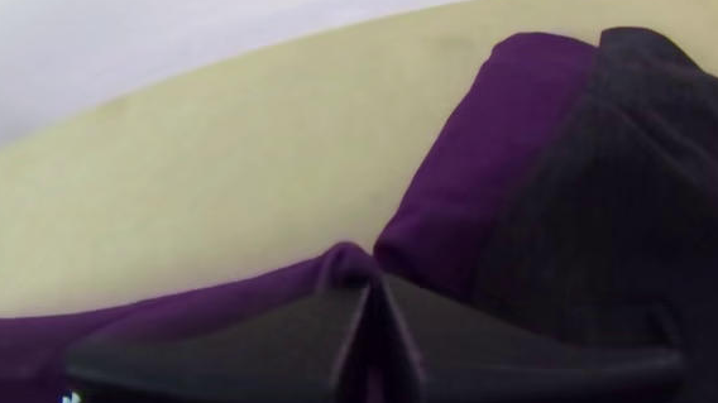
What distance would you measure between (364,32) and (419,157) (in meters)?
0.12

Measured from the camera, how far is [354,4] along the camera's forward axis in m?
0.44

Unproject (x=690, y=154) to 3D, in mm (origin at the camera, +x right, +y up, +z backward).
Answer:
(126, 16, -129)

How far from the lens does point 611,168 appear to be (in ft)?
0.45

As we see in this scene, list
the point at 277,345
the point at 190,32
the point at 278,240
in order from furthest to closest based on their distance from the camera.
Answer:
the point at 190,32
the point at 278,240
the point at 277,345

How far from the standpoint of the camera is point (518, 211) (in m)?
0.16

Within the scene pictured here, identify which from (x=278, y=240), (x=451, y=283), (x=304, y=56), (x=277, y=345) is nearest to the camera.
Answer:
(x=277, y=345)

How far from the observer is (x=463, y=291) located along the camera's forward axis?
6.99 inches

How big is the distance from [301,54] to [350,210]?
0.14 m

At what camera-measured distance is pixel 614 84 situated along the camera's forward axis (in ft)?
0.51

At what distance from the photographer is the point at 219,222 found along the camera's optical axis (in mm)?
294

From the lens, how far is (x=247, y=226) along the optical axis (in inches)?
11.37

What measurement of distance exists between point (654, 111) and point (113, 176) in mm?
381

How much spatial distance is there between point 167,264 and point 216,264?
4.3 centimetres

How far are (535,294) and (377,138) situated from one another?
6.49 inches

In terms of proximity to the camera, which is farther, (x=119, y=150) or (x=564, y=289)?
(x=119, y=150)

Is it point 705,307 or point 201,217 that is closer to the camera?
point 705,307

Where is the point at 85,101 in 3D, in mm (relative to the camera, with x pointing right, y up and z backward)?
(-395, 136, -523)

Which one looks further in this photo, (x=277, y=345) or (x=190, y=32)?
(x=190, y=32)

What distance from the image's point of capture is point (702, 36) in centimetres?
25.2

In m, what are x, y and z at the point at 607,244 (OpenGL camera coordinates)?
(0.090, -0.017, -0.140)

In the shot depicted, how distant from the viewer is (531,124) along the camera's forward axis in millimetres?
190

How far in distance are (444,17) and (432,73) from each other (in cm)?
5.5
